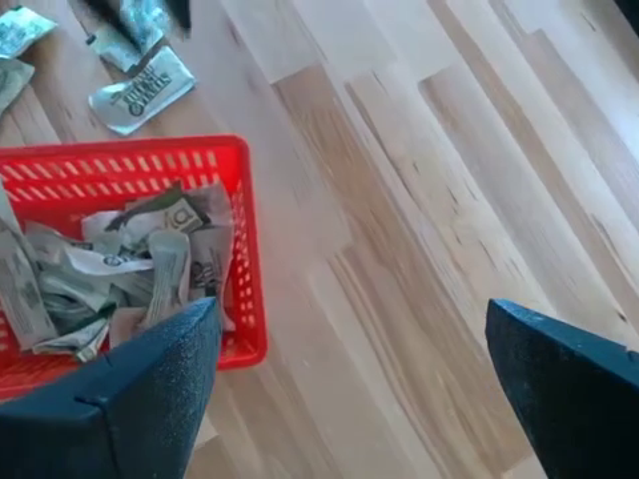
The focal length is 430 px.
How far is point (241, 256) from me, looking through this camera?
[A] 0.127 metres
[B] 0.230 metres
[B]
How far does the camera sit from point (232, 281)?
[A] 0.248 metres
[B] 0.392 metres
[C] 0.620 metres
[A]
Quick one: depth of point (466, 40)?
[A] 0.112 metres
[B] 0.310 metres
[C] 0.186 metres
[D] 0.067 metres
[B]
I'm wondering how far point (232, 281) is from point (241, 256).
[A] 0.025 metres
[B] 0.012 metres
[A]
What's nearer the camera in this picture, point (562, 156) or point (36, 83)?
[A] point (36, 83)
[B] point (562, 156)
[A]
